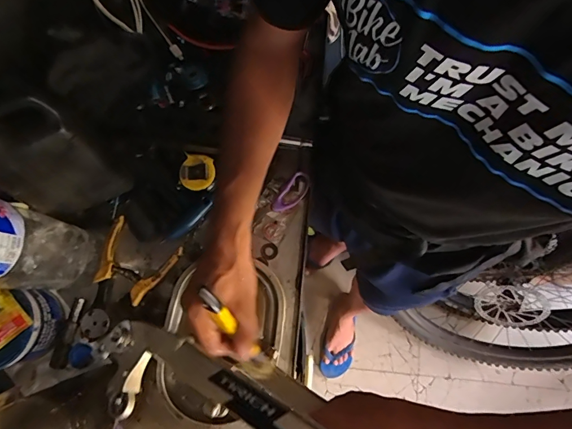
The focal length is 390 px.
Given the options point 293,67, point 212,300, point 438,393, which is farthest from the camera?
point 438,393

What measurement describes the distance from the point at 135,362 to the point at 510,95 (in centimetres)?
38.0

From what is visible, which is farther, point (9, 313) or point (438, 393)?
point (438, 393)

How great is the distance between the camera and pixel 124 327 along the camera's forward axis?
0.402m

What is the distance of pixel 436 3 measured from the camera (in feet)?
0.700

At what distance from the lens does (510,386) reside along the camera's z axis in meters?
1.287

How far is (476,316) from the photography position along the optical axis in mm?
1278

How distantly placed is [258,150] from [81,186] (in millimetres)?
246

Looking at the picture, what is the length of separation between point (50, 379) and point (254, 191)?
0.382m

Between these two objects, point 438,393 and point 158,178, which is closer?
point 158,178

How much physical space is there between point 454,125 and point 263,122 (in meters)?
0.221

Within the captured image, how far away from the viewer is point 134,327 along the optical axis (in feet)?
1.312

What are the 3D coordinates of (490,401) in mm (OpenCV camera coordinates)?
(654, 597, 1252)

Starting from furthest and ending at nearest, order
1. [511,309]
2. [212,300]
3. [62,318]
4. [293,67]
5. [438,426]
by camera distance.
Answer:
[511,309], [62,318], [293,67], [212,300], [438,426]

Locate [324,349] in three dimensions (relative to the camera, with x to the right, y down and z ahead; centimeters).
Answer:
(13.2, 46.4, 134.1)

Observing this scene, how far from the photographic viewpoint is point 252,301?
0.427m

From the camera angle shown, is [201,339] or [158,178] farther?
[158,178]

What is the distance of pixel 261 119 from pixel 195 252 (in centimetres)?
23.5

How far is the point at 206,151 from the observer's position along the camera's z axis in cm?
55.8

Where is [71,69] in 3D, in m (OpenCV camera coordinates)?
(-0.237, -0.161, 0.433)

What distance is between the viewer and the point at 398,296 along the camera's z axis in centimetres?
72.7

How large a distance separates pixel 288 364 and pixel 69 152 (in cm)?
38.6

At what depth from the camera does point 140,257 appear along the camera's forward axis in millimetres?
570
